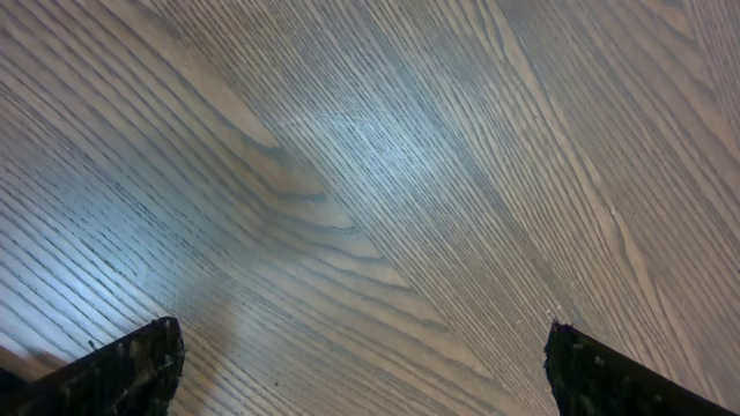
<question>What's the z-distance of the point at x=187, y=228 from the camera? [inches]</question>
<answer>8.7 inches</answer>
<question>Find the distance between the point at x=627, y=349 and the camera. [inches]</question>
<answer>13.4 inches</answer>
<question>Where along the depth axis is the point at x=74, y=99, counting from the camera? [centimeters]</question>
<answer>19.3 centimeters</answer>
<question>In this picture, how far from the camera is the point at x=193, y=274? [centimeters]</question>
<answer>22.9 centimeters</answer>
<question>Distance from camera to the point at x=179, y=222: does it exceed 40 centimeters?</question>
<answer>Nope</answer>
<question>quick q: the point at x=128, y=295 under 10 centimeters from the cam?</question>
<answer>Nope</answer>
